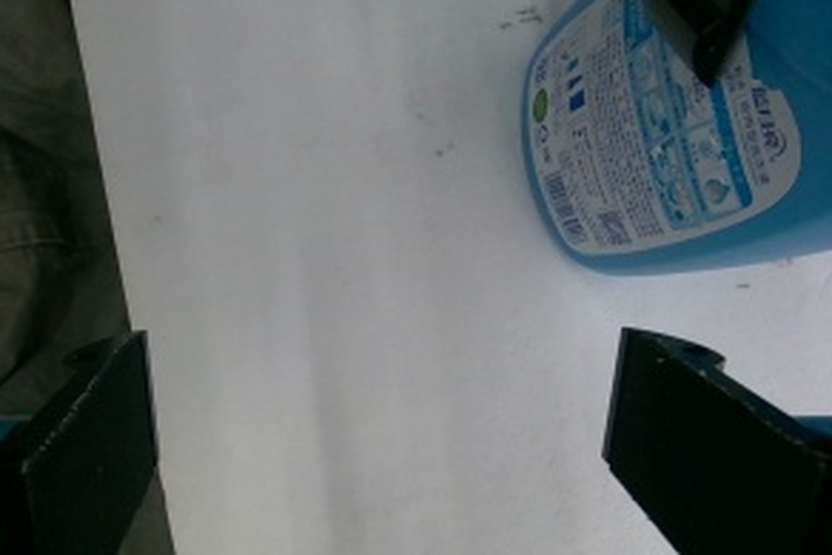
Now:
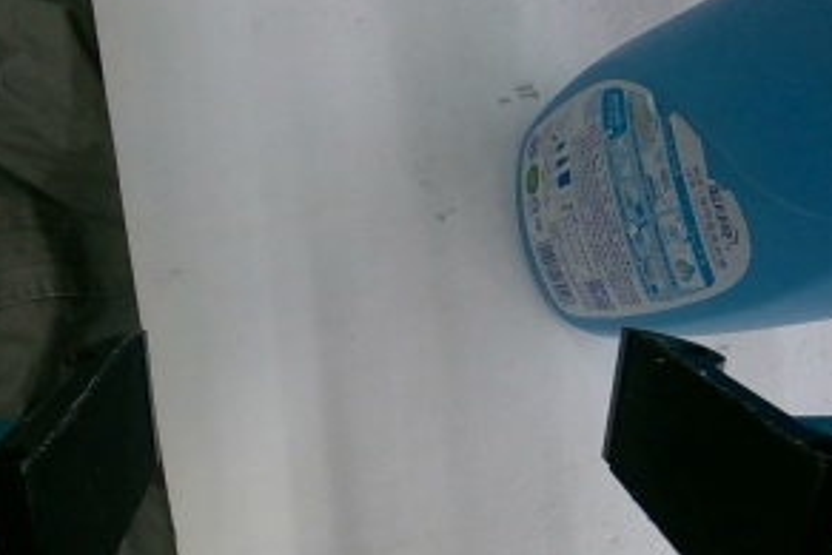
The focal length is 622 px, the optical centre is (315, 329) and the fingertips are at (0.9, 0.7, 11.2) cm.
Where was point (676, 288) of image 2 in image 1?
[706, 213]
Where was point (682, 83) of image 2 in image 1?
out of view
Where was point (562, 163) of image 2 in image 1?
[575, 83]
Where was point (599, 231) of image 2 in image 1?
[617, 156]
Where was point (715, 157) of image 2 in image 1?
[764, 52]
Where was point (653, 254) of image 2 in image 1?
[680, 176]
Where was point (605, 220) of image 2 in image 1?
[624, 143]
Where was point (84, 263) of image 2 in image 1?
[69, 212]
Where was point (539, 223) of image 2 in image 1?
[548, 153]
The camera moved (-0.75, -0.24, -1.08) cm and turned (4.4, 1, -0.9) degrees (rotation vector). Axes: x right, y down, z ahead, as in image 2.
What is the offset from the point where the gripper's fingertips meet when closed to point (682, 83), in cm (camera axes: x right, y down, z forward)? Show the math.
In image 1: out of view, so can't triangulate
Depth ≈ 14.7 cm
Right of the camera ≈ 8.8 cm
Down from the camera ≈ -5.9 cm
Offset = (right, down, depth) - fingertips = (8.8, -5.9, 14.7) - (0.9, 0.7, 11.2) = (7.9, -6.6, 3.5) cm
Between the fingers? no
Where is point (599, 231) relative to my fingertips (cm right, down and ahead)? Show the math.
In image 1: (617, 156)
Lens distortion: small, but the parallax is too slight for a reliable depth
Depth ≈ 18.9 cm
Right of the camera = (x - centre x) * depth / focal length = (599 - 315) * 18.9 / 622 = 8.6 cm
Down from the camera = (y - centre y) * depth / focal length = (231 - 329) * 18.9 / 622 = -3.0 cm
Offset = (right, down, depth) - fingertips = (8.6, -3.0, 18.9) - (0.9, 0.7, 11.2) = (7.7, -3.7, 7.7) cm
Between the fingers? no
